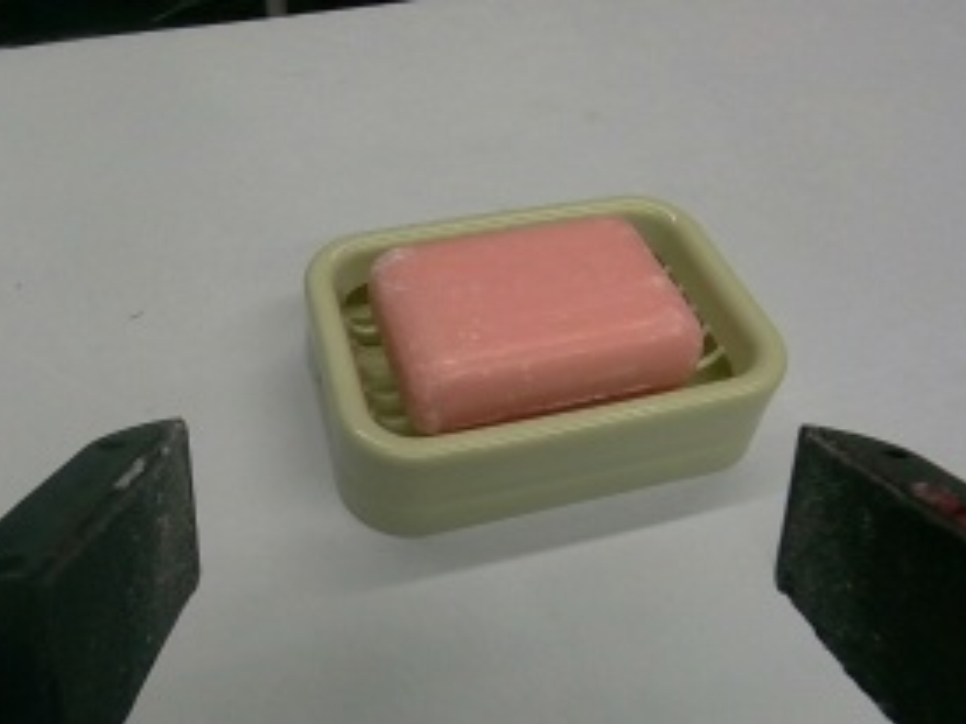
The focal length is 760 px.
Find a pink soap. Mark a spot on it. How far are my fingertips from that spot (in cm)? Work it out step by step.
Where the fingertips would meet: at (478, 470), depth ≈ 11.4 cm
Pink soap: at (533, 316), depth ≈ 18.9 cm
Ahead = object depth − fingertip depth = 18.9 − 11.4 = 7.5 cm
Right of the fingertips ≈ 2.0 cm
Down from the fingertips ≈ -3.3 cm
Distance = √(ahead² + right² + down²) = √(7.5² + 2.0² + (-3.3)²) = 8.4 cm
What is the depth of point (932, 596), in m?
0.072
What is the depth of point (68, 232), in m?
0.270
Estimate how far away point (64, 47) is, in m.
0.346
